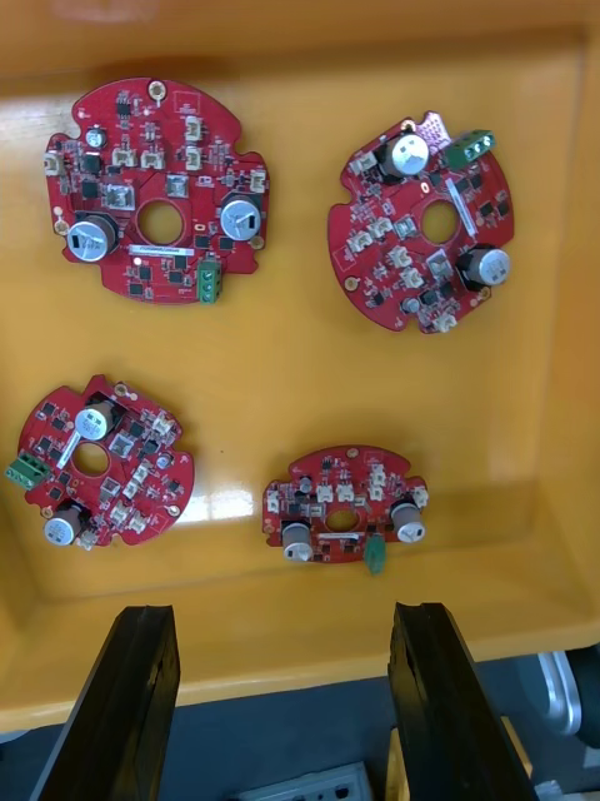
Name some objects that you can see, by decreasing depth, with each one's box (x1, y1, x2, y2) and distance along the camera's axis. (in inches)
1. yellow plastic bin: [0, 0, 600, 731], 10.7 in
2. red circuit board: [262, 446, 429, 563], 10.4 in
3. silver cylindrical object: [391, 503, 425, 543], 10.4 in
4. silver cylindrical object: [282, 522, 312, 562], 10.4 in
5. silver cylindrical object: [299, 477, 312, 494], 10.1 in
6. red circuit board: [19, 375, 194, 547], 9.9 in
7. silver cylindrical object: [44, 506, 82, 547], 9.7 in
8. silver cylindrical object: [156, 454, 174, 469], 9.6 in
9. silver cylindrical object: [75, 400, 115, 442], 8.9 in
10. silver cylindrical object: [401, 297, 420, 314], 8.9 in
11. red circuit board: [329, 111, 514, 333], 8.8 in
12. silver cylindrical object: [465, 248, 510, 287], 8.5 in
13. silver cylindrical object: [220, 198, 261, 242], 7.8 in
14. silver cylindrical object: [66, 215, 116, 263], 7.8 in
15. red circuit board: [45, 78, 269, 304], 7.7 in
16. silver cylindrical object: [384, 133, 429, 176], 7.6 in
17. silver cylindrical object: [85, 126, 108, 149], 7.5 in

